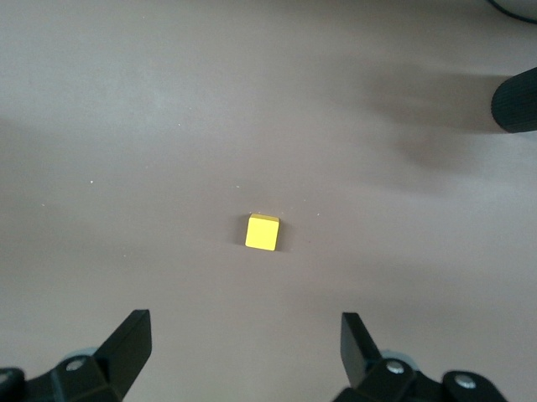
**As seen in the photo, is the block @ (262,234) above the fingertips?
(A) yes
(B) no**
(A)

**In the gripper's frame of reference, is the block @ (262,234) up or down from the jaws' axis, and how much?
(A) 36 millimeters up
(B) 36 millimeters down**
(B)

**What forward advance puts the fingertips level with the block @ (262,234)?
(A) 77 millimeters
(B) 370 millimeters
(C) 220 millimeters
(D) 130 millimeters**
(B)

